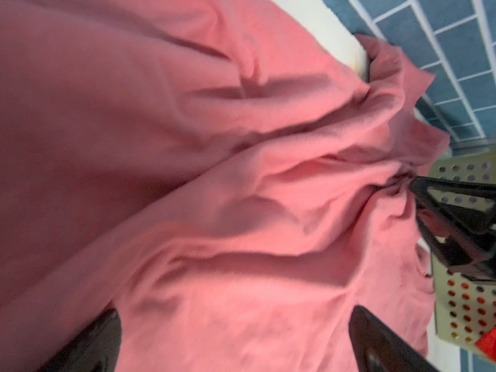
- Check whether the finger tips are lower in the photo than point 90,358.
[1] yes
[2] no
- [2]
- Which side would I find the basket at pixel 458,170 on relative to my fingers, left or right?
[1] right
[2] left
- [1]
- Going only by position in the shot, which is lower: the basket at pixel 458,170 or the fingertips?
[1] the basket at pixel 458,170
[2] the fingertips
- [2]
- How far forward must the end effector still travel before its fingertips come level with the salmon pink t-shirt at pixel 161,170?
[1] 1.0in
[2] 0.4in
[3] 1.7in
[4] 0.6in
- [3]
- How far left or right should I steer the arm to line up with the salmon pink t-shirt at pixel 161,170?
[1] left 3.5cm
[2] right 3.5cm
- [1]
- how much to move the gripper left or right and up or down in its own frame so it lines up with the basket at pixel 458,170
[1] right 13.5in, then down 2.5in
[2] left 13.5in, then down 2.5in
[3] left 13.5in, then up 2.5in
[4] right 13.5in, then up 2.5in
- [1]
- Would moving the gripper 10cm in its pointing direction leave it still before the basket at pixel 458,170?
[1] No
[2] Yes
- [2]
